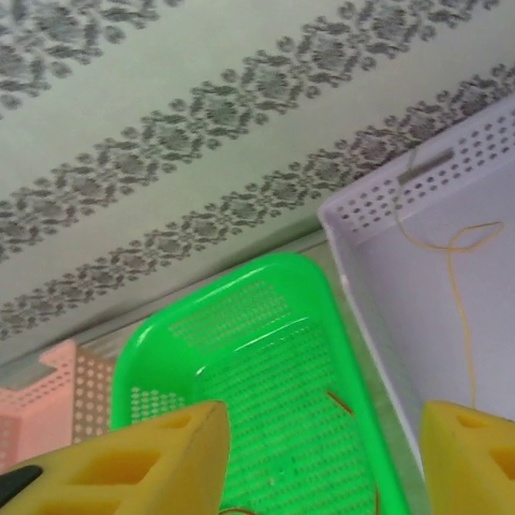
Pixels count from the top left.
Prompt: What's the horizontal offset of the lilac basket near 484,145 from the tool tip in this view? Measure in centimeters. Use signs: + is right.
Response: 17.8

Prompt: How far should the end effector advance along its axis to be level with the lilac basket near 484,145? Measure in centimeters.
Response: 39.8

